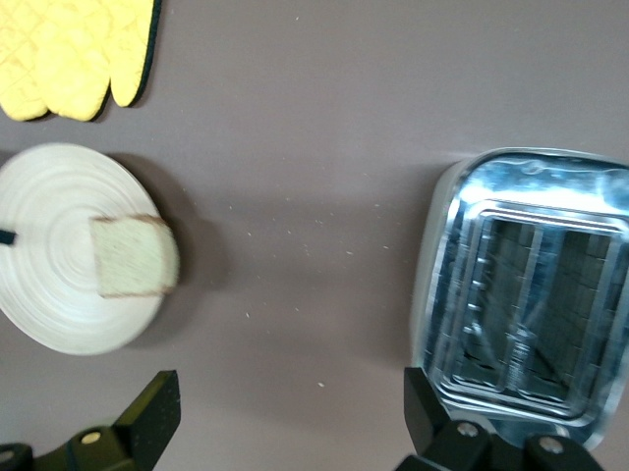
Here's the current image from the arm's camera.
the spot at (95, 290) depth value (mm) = 592
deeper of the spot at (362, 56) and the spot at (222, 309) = spot at (222, 309)
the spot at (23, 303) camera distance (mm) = 607
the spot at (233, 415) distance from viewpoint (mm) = 578
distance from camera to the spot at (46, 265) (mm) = 600
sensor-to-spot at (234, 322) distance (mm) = 556
